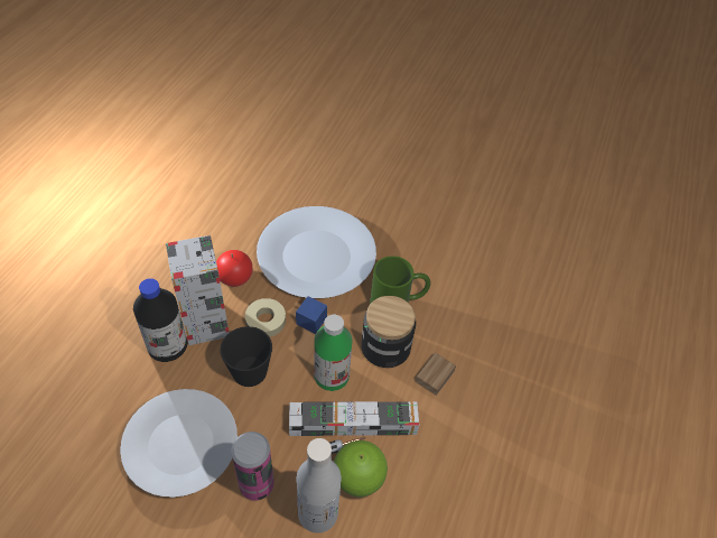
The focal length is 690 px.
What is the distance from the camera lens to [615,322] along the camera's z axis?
4.200 ft

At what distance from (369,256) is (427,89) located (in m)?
0.56

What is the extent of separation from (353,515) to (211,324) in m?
0.39

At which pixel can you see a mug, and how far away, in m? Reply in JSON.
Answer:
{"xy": [396, 276], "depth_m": 1.249}

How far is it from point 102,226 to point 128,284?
0.516 feet

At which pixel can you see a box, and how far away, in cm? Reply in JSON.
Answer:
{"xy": [197, 288], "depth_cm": 108.6}

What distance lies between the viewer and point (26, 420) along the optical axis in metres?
1.10

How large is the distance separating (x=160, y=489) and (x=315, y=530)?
0.784 ft

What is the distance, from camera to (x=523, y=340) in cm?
124.5

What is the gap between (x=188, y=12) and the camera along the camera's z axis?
1823mm

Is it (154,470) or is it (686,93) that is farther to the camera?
(686,93)

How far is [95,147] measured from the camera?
1.49m

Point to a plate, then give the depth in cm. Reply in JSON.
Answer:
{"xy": [316, 252], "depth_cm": 133.9}

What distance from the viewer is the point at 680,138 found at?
1.61 meters

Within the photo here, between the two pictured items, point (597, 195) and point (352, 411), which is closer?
point (352, 411)

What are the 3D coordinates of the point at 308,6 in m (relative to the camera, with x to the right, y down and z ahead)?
(-0.135, -0.712, 1.872)

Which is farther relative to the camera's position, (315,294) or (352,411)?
(315,294)

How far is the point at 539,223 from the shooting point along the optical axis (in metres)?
1.42

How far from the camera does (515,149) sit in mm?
1559

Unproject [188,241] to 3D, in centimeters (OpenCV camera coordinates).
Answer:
(-27.0, -4.4, 109.8)
